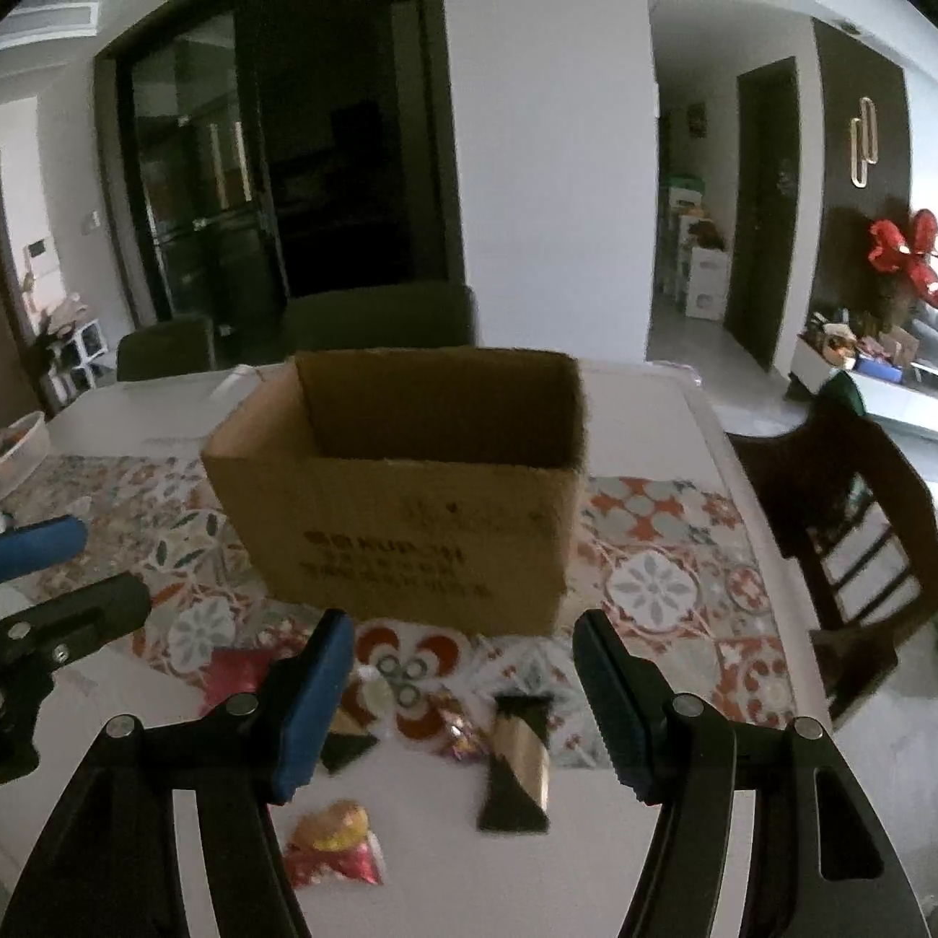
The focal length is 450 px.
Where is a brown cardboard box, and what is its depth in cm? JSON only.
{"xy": [411, 486], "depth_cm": 22.2}
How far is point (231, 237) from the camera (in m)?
1.366
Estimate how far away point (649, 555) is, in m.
0.349
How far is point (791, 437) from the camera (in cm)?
50.3
